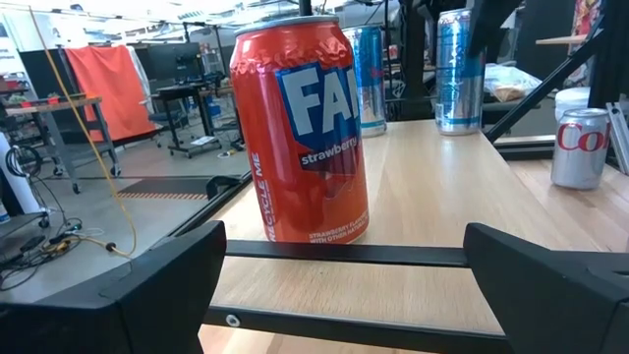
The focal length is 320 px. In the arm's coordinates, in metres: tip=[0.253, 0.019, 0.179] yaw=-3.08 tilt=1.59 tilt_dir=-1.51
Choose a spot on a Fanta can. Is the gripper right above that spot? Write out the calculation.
Fanta can: pixel (299, 128)
Where the gripper would land: (356, 342)
Gap right in the picture ≈ -0.016 m
Gap up in the picture ≈ 0.055 m
Picture right, in the arm's axes = (cos(yaw), sin(yaw)) = (cos(-3.08), sin(-3.08)) = (-0.998, -0.062)
Picture up, in the arm's axes = (-sin(yaw), cos(yaw)) = (0.062, -0.998)
Move = gap right × picture right + gap up × picture up = -0.016 × (-0.998, -0.062) + 0.055 × (0.062, -0.998) = (0.019, -0.054) m
Goal = tip + move = (0.253, 0.019) + (0.019, -0.054) = (0.272, -0.035) m
Length of the move = √(0.019² + (-0.054)²) = 0.057 m
Lined up (within 0.02 m)? 0.057 ≥ 0.02, so no
